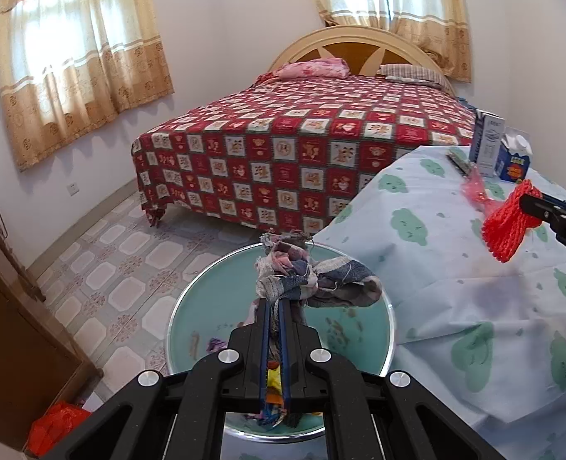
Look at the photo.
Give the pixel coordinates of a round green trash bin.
x=189, y=323
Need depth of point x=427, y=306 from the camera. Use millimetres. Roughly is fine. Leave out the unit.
212
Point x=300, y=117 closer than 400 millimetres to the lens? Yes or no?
no
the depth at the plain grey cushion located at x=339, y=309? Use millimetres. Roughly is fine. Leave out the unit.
no plain grey cushion in this image
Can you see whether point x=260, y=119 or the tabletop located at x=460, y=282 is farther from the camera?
point x=260, y=119
